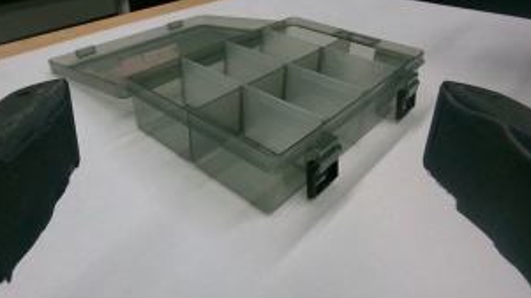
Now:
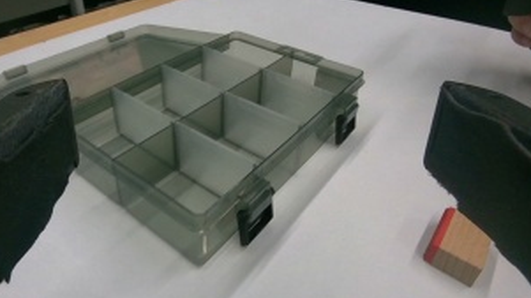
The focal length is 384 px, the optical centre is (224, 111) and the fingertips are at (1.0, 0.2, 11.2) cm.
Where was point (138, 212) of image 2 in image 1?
[209, 166]
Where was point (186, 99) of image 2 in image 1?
[248, 73]
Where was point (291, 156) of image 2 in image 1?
[356, 120]
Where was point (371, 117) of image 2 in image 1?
[429, 98]
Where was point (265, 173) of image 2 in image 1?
[333, 130]
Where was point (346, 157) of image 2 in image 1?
[406, 133]
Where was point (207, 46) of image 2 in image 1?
[266, 28]
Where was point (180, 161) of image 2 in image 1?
[246, 124]
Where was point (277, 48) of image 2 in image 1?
[335, 32]
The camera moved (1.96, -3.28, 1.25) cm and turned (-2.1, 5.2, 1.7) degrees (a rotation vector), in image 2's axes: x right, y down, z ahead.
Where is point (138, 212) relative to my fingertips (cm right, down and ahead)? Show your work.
Same point in image 1: (209, 166)
Lens distortion: small
Corrected for the turn = (209, 166) rotated by (2.1, -5.2, -1.7) degrees = (175, 153)
Parallax in y = 153 - 212 = -59 px
Pixels from centre = 153 - 111 = 42 px
Depth = (focal length * move down - pixels from centre * move ahead) / parallax = (384 * (-3.28) - 42 * 1.25) / (-59) = (-1259.52 - 52.5) / (-59) = -1312.02 / (-59) = 22.2 cm
Right of the camera = (x - centre x) * depth / focal length = (138 - 224) * 22.2 / 384 = -5.0 cm
Down from the camera = (y - centre y) * depth / focal length = (212 - 111) * 22.2 / 384 = 5.8 cm
From the fingertips = (right, down, depth) - fingertips = (-5.0, 5.8, 22.2) - (1.0, 0.2, 11.2) = (-6.0, 5.6, 11.0) cm
Would the fingertips close on that exact spot? no
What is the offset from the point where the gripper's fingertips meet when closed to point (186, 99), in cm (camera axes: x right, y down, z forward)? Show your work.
Same point in image 1: (248, 73)
Lens distortion: small
Corrected for the turn = (248, 73) rotated by (2.1, -5.2, -1.7) degrees = (212, 59)
Parallax in y = 59 - 99 = -40 px
Pixels from centre = 59 - 111 = -52 px
Depth = (focal length * move down - pixels from centre * move ahead) / parallax = (384 * (-3.28) - (-52) * 1.25) / (-40) = (-1259.52 - (-65)) / (-40) = -1194.52 / (-40) = 29.9 cm
Right of the camera = (x - centre x) * depth / focal length = (186 - 224) * 29.9 / 384 = -3.0 cm
Down from the camera = (y - centre y) * depth / focal length = (99 - 111) * 29.9 / 384 = -0.9 cm
From the fingertips = (right, down, depth) - fingertips = (-3.0, -0.9, 29.9) - (1.0, 0.2, 11.2) = (-4.0, -1.1, 18.7) cm
Would the fingertips close on that exact spot? no
